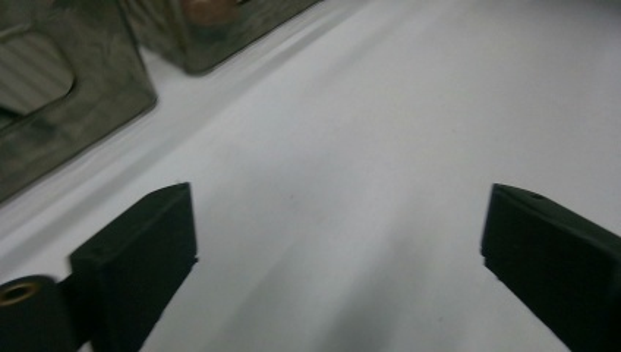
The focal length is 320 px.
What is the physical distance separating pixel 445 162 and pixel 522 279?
9.9 cm

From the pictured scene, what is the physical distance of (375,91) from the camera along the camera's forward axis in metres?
0.20

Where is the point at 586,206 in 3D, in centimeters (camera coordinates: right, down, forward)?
(14.0, 1.6, 15.9)

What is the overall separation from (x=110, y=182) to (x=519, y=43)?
0.30 meters

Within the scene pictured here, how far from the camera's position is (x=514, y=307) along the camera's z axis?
0.13 metres

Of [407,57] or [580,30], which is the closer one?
[407,57]

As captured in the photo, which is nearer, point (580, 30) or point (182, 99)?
point (182, 99)

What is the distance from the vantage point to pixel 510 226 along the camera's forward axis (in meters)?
0.08

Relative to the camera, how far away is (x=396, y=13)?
0.26 m

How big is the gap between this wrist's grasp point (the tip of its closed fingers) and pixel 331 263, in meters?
0.04

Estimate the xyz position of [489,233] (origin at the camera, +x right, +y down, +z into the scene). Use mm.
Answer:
(51, 16, 88)

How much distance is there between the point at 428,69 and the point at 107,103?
19.6 centimetres

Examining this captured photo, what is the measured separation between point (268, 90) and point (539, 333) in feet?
0.58

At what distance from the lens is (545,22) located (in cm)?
26.9

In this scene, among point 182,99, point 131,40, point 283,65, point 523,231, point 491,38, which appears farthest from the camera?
point 491,38

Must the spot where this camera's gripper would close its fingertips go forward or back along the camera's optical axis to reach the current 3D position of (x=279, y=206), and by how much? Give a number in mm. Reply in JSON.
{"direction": "forward", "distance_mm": 35}

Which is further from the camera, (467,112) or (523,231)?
(467,112)

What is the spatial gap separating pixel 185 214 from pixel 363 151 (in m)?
0.11

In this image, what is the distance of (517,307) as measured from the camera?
0.13 meters

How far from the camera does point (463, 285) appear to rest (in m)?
0.13

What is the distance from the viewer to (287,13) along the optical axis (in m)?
0.23

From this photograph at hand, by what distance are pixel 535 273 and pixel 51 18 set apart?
177 millimetres

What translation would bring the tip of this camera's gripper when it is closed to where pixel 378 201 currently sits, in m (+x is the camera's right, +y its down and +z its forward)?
(0.023, 0.006, 0.040)

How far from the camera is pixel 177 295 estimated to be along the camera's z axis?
12.2 cm

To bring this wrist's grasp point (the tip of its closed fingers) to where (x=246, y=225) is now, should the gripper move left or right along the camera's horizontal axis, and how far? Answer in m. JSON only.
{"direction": "left", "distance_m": 0.038}

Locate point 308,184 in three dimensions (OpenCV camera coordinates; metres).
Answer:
(0.000, 0.004, 0.155)

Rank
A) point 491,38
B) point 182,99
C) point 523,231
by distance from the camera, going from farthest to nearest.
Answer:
point 491,38 > point 182,99 > point 523,231
